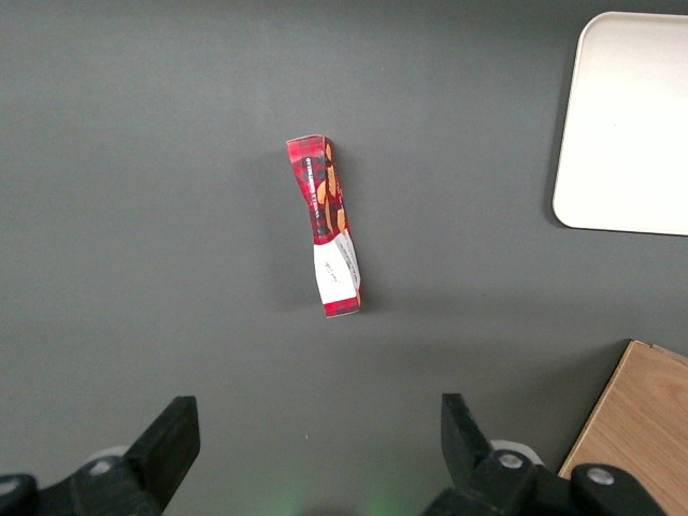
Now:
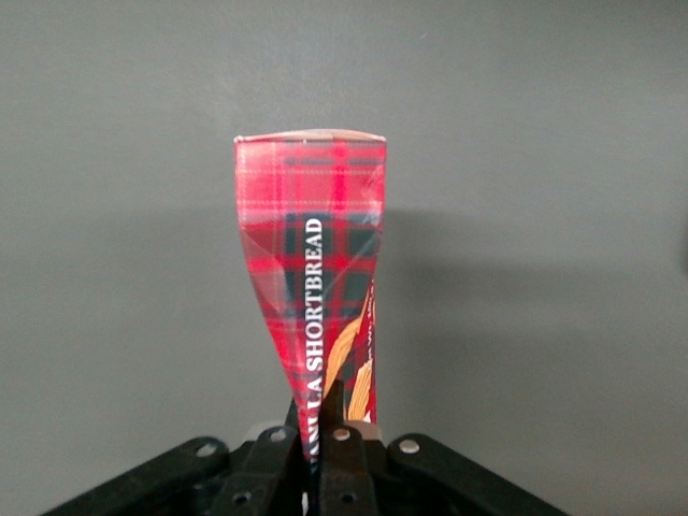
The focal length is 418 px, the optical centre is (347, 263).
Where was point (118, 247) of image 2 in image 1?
[191, 196]
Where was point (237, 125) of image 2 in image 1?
[268, 120]
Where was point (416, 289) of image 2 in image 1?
[377, 224]
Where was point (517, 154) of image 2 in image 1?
[438, 140]
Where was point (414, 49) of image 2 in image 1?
[376, 77]
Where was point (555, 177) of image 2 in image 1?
[461, 155]
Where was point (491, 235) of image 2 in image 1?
[423, 191]
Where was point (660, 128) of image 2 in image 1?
[523, 126]
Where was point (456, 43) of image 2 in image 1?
[401, 73]
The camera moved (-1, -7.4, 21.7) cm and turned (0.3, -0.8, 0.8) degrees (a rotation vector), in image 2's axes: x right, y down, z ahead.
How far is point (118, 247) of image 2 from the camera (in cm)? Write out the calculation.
Match in image 1: (191, 196)
Lens distortion: small
Without the rotation = (191, 196) rotated by (-0.3, 0.8, -0.8) degrees = (197, 201)
Shift in x = 197 - 118 = 79 px
Pixels from centre = 197 - 347 = -150 px
Depth = (focal length * move right - pixels from centre * move ahead) / shift = (418 * (-1) - (-150) * 21.7) / 79 = (-418 - (-3255)) / 79 = 2837 / 79 = 35.9 cm
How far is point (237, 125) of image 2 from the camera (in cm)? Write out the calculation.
Match in image 1: (268, 120)
Lens distortion: small
Without the rotation = (268, 120) rotated by (-0.3, 0.8, -0.8) degrees = (272, 124)
Shift in x = 272 - 237 = 35 px
Pixels from centre = 272 - 347 = -75 px
Depth = (focal length * move right - pixels from centre * move ahead) / shift = (418 * (-1) - (-75) * 21.7) / 35 = (-418 - (-1627.5)) / 35 = 1209.5 / 35 = 34.6 cm
